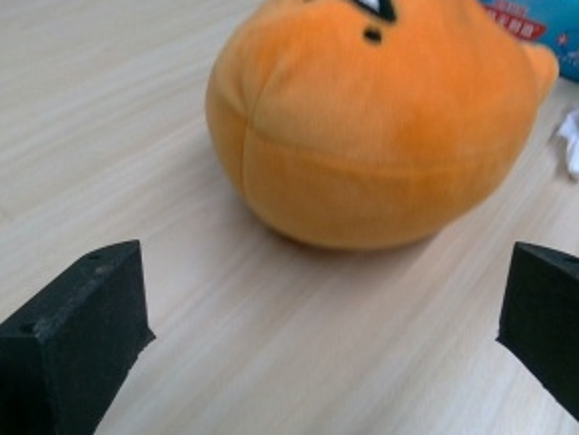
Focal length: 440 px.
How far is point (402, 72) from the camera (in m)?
0.14
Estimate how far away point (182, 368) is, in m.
0.16
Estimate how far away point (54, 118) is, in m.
0.25
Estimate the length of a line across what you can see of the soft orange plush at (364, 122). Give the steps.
True size ≈ 12.4 cm
Edges: (208, 122), (532, 122)
Apparent size = 532 - 208 = 324 px
